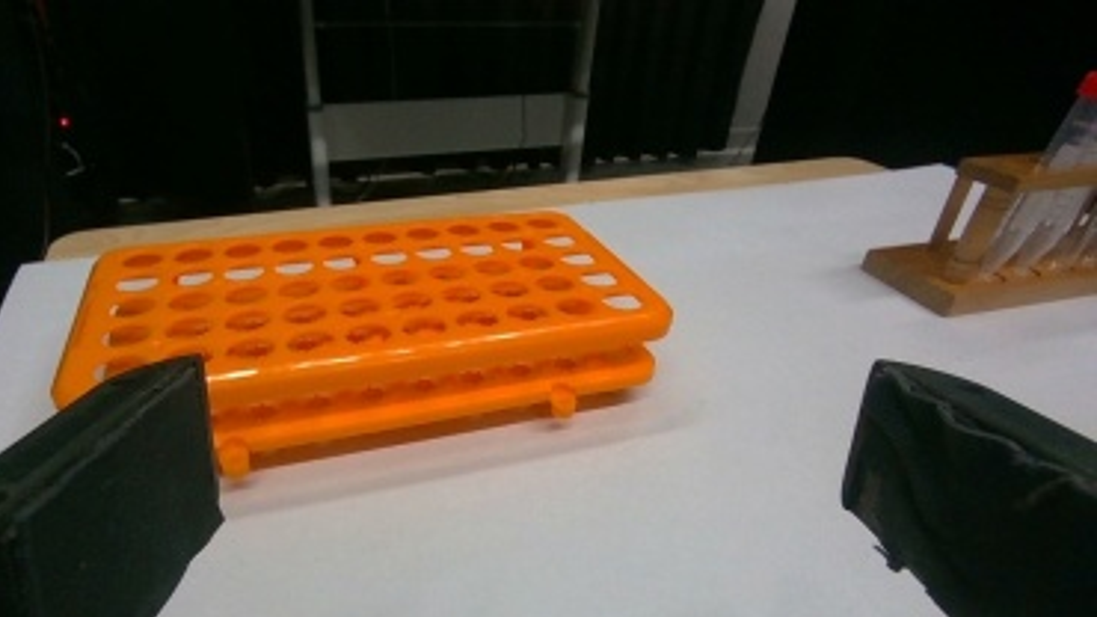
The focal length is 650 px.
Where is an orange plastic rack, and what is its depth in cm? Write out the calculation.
Position in the image: (383, 327)
Endpoints: (61, 373), (672, 317)
Size in pixels = √((672 - 61)² + (373 - 317)²) = 614 px
True size ≈ 24.1 cm
Distance from the camera = focal length × true size / size in pixels = 650 × 24.1 / 614 = 25.5 cm
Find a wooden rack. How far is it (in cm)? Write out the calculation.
Position in the image: (929, 271)
Endpoints: (979, 158), (979, 309)
Size in pixels = 309 - 158 = 151 px
True size ≈ 9.1 cm
Distance from the camera = focal length × true size / size in pixels = 650 × 9.1 / 151 = 39.2 cm
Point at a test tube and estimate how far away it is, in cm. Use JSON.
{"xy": [1042, 215], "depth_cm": 37.4}
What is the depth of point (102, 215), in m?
1.724
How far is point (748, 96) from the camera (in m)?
2.607
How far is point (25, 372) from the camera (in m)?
0.305
